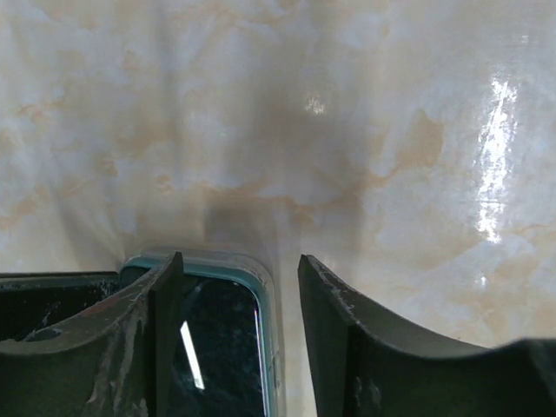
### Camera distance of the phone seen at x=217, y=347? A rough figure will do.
Roughly 162 mm

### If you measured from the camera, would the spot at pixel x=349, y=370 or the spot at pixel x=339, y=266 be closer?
The spot at pixel x=349, y=370

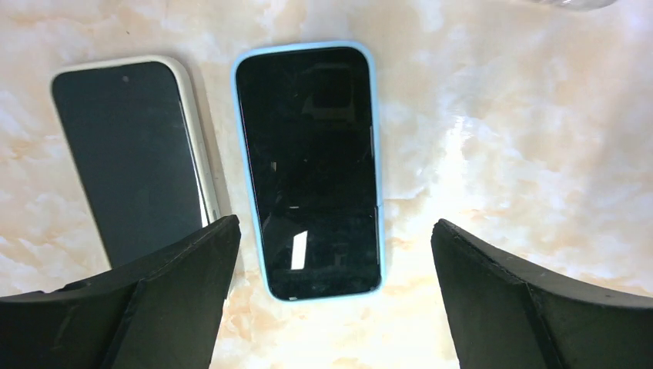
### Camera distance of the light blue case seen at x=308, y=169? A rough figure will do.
Roughly 185 mm

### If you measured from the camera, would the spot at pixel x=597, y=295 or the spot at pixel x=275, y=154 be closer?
The spot at pixel x=597, y=295

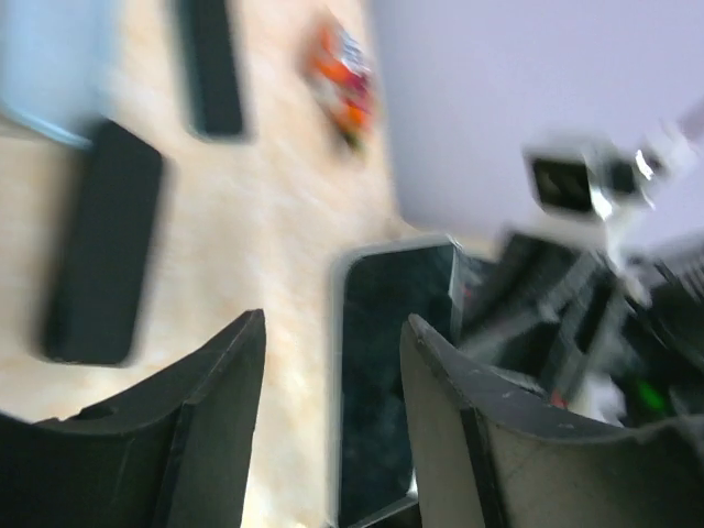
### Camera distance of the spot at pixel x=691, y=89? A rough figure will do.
Roughly 622 mm

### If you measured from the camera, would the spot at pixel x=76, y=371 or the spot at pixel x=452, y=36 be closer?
The spot at pixel x=76, y=371

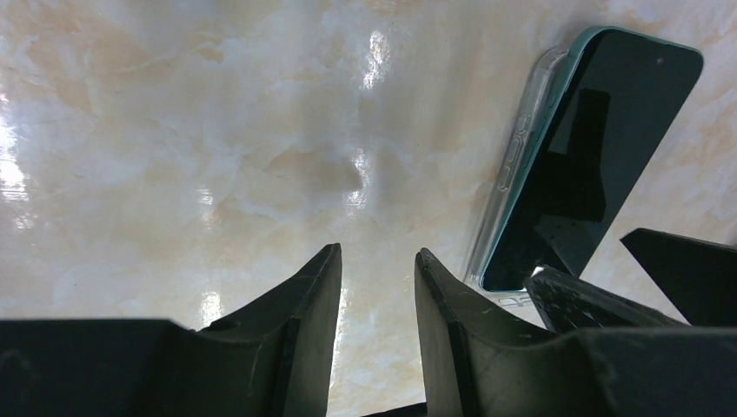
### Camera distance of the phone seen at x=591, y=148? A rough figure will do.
Roughly 192 mm

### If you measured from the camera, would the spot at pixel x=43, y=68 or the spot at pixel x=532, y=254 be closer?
The spot at pixel x=43, y=68

